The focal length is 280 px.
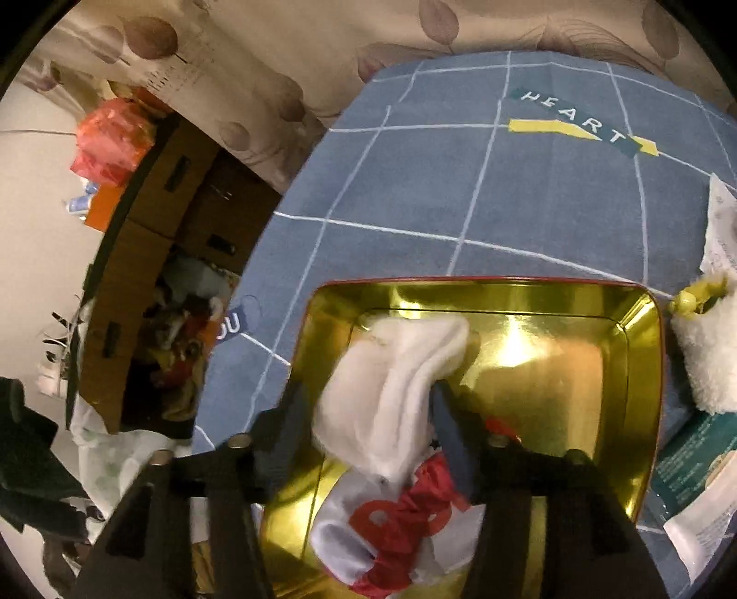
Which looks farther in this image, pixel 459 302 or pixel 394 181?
pixel 394 181

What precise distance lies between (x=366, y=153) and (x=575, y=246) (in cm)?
21.0

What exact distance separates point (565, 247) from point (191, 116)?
0.57 meters

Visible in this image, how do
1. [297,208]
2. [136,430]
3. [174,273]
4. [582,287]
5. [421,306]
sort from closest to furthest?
1. [582,287]
2. [421,306]
3. [297,208]
4. [136,430]
5. [174,273]

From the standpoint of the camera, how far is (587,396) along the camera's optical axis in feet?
0.35

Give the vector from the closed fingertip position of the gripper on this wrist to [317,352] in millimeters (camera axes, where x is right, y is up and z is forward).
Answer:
(-29, 14, 30)

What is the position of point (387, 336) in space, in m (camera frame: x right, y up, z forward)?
(0.010, -0.012, 0.142)

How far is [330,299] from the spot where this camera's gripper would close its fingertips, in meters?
0.06

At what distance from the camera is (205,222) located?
624mm

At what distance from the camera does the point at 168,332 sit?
2.520 feet

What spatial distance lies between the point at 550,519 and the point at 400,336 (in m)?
0.10

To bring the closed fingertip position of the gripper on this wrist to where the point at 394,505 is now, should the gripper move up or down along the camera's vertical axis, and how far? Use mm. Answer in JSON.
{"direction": "down", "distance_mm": 57}

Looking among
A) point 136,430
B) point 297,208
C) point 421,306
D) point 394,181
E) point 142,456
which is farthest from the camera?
point 136,430

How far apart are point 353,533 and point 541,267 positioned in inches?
6.91

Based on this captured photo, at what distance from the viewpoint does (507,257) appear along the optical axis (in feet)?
0.51

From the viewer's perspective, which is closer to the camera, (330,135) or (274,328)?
(274,328)

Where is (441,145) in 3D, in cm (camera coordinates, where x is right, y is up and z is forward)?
(6.5, 14.5, 20.9)

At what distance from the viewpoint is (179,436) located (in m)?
0.69

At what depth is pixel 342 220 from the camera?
0.24 m

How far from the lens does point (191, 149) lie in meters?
0.50

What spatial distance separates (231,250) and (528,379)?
0.78 meters

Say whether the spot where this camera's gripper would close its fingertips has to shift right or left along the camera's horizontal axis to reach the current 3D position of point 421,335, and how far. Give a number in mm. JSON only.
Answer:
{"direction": "right", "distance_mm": 24}

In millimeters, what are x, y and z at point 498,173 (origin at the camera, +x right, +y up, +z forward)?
(96, 103, 174)

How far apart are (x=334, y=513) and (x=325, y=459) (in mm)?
53

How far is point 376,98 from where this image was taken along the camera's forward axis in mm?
282

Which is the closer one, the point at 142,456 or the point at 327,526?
the point at 327,526

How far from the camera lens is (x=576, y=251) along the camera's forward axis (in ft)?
0.43
